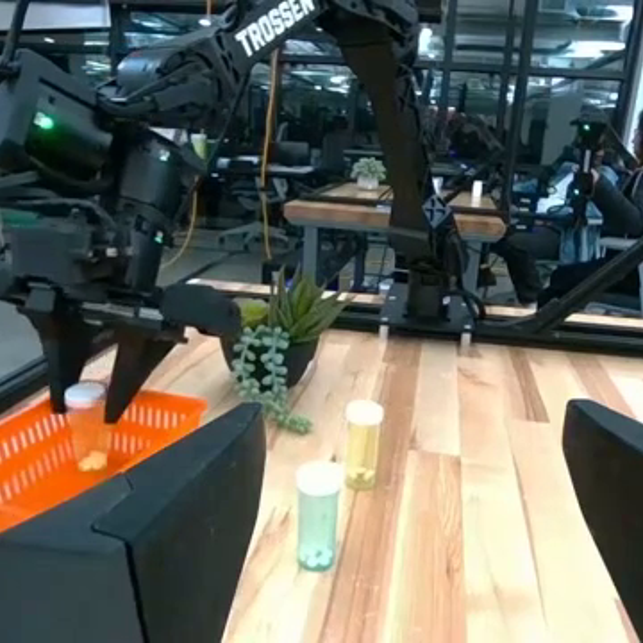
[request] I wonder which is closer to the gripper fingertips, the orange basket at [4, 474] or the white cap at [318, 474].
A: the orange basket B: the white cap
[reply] B
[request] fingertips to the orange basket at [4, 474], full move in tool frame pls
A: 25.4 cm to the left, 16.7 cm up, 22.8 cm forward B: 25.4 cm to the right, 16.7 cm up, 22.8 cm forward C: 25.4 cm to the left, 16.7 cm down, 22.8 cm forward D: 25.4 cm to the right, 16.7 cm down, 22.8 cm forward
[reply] C
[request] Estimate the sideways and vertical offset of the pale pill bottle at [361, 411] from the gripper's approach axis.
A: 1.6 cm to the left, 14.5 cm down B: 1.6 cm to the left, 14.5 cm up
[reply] A
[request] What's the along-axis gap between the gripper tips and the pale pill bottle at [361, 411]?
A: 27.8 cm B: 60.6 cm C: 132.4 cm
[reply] A
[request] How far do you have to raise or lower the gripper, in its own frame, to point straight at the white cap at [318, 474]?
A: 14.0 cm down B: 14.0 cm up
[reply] A
